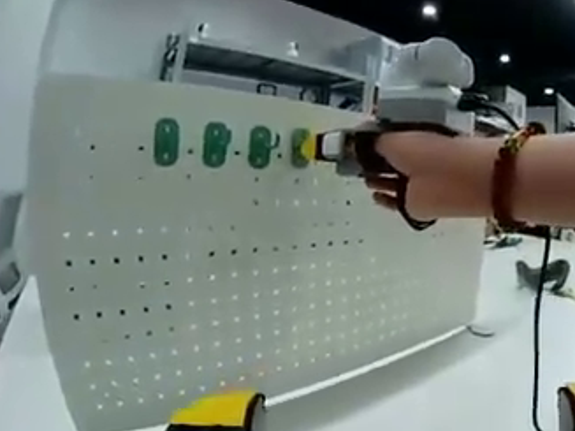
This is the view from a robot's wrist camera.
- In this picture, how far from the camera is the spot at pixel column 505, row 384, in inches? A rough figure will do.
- 17 in.
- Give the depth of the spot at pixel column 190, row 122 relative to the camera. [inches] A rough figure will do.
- 14 in.
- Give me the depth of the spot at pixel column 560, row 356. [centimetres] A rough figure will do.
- 49 cm.
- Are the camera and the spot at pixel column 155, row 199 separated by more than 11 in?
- Yes.
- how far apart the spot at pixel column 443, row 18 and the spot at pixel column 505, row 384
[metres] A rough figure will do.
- 4.20 m.
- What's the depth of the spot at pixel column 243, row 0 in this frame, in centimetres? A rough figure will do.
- 278 cm.
